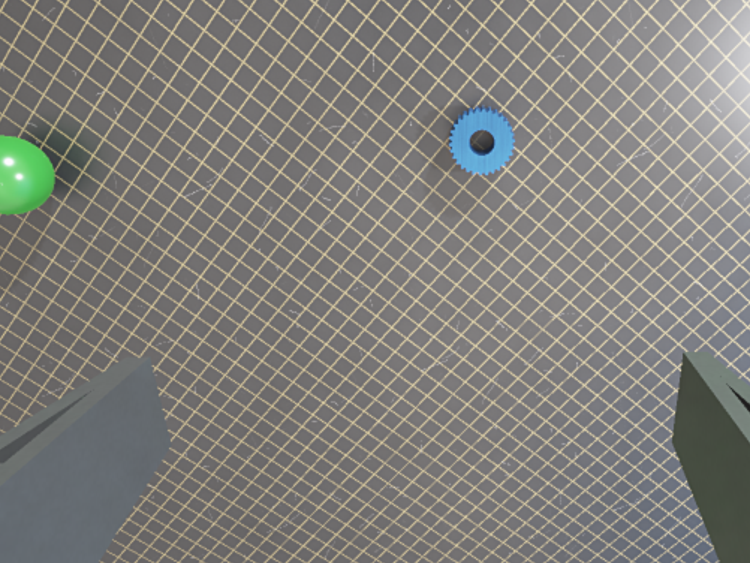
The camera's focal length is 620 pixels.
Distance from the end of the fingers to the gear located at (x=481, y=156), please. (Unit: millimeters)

It's 263mm.

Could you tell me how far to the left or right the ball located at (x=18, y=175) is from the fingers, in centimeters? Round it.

Estimate: 23cm to the left.

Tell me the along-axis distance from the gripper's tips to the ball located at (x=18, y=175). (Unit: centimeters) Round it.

Estimated 24cm.

